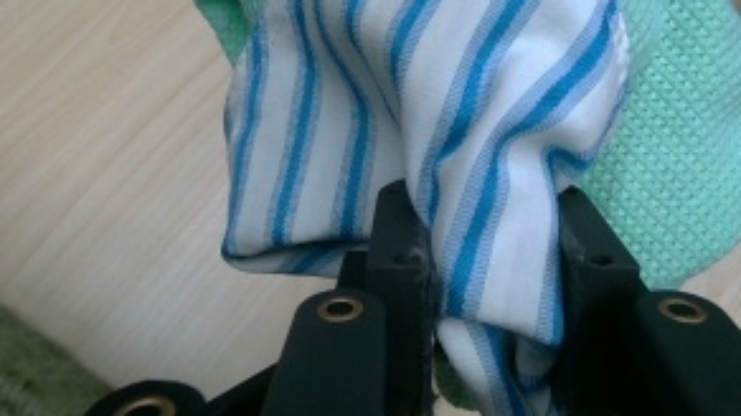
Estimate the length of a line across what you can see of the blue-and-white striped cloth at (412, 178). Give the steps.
Physical span ≈ 6.3 cm
Endpoints: (233, 173), (570, 184)
Apparent span = sqrt((570 - 233)^2 + (184 - 173)^2) = 337 px
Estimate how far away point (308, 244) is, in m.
0.11
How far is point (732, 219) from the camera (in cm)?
9.9
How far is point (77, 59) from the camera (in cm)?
29.5
